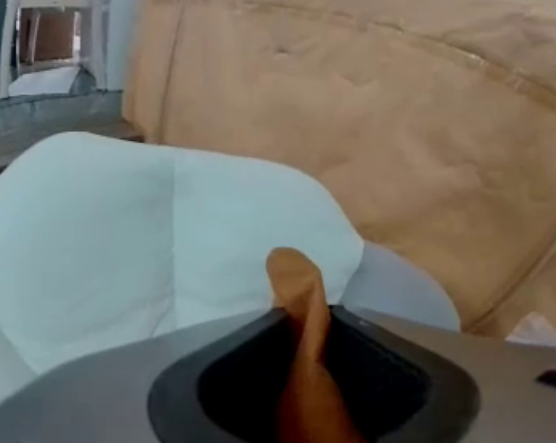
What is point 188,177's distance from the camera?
0.250 meters

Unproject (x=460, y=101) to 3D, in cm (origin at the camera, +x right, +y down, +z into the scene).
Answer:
(33.4, -21.4, 34.1)

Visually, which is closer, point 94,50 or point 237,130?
point 237,130

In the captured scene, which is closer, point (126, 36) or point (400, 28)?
point (400, 28)

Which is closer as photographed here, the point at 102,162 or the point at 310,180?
the point at 102,162

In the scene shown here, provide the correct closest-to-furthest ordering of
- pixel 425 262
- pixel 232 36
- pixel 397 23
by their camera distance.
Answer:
pixel 397 23, pixel 425 262, pixel 232 36

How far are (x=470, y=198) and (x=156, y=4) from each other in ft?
3.985

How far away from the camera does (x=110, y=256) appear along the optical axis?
0.709 ft

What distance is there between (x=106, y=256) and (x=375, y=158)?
494 mm

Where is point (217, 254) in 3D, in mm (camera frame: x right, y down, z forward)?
(-63, 35, 253)

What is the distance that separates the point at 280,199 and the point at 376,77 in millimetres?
359

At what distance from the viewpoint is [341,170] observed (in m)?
0.545

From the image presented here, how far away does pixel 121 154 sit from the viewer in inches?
8.98

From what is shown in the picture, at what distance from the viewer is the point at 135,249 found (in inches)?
9.00

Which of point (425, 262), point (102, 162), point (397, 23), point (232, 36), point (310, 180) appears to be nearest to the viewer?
point (102, 162)

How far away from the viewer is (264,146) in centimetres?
65.0

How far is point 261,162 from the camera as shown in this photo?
28.3cm

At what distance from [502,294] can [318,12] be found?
0.759 metres

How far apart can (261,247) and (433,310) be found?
259 millimetres

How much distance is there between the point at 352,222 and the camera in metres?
0.577

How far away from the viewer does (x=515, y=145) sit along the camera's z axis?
0.309 meters

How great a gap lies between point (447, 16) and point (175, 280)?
0.595 meters

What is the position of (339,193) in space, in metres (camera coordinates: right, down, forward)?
(0.149, -0.067, 0.570)
